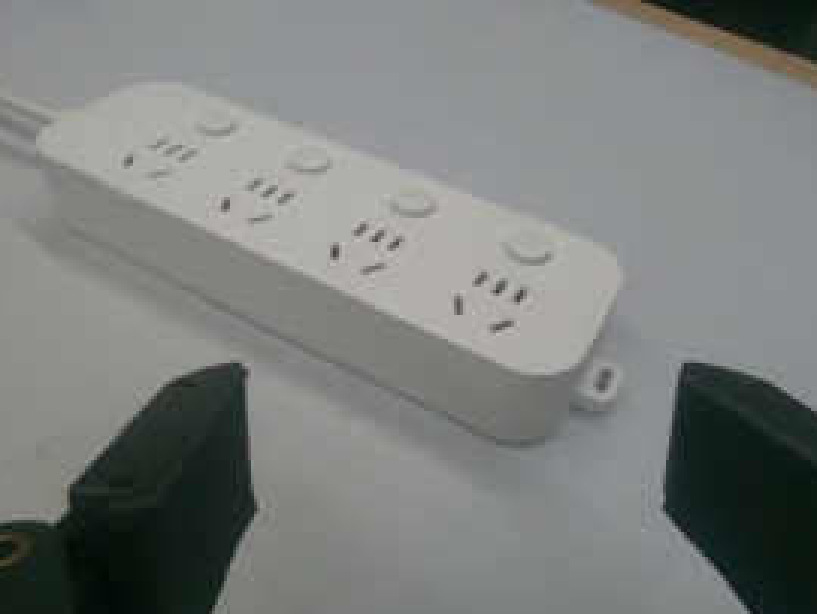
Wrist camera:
The power strip located at (x=452, y=294) — real length?
(1) 8.1 centimeters
(2) 13.0 centimeters
(3) 20.7 centimeters
(4) 32.9 centimeters
(3) 20.7 centimeters

Let me know the depth of the power strip located at (x=452, y=294).
(1) 7.3 centimeters
(2) 18.9 centimeters
(3) 11.7 centimeters
(2) 18.9 centimeters

